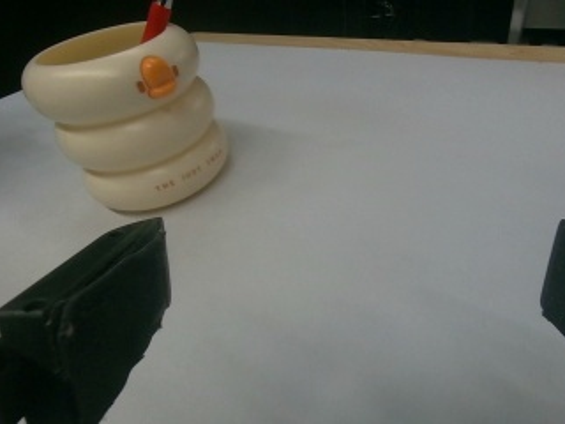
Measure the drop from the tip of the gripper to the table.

I'd estimate 0.072 meters.

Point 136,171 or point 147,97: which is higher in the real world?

It's point 147,97.

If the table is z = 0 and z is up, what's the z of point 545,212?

Its height is 0.000 meters.

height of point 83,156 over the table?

Its height is 0.050 meters.

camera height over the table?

It's 0.150 meters up.

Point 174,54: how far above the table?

It's 0.090 meters up.

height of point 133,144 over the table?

Its height is 0.052 meters.

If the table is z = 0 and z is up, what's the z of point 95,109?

Its height is 0.077 meters.

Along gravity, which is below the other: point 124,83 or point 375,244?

It's point 375,244.

